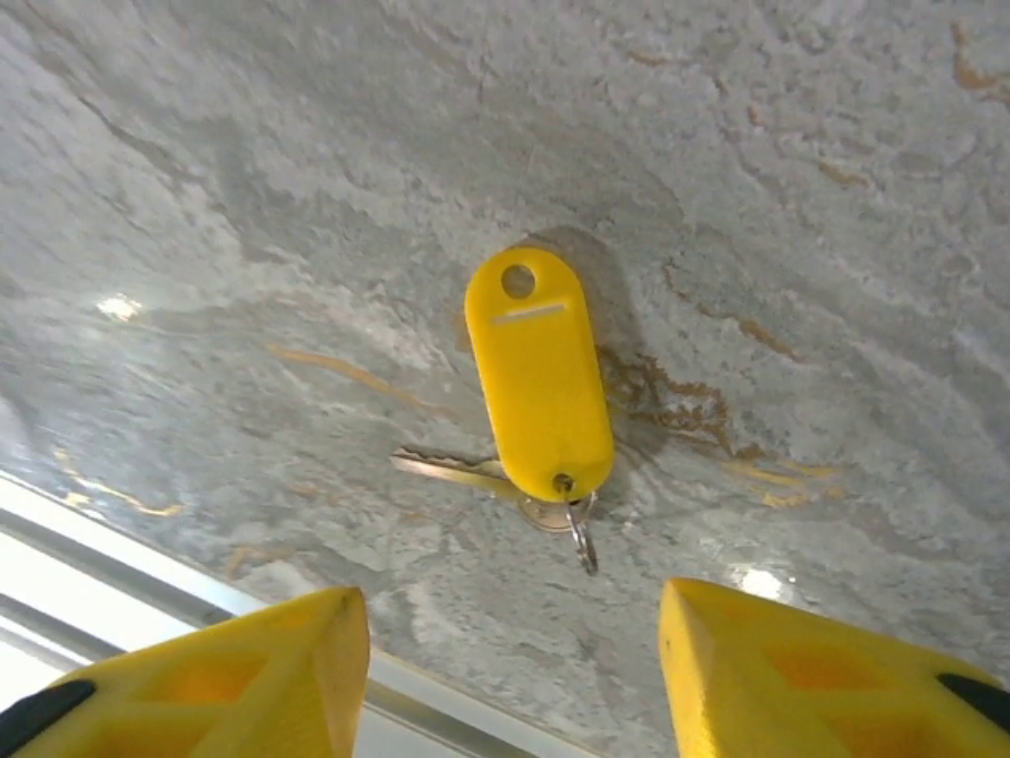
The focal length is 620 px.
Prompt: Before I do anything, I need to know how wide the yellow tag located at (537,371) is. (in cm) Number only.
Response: 2.2

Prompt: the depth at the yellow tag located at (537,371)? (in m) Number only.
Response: 0.112

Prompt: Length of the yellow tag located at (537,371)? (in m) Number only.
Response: 0.048

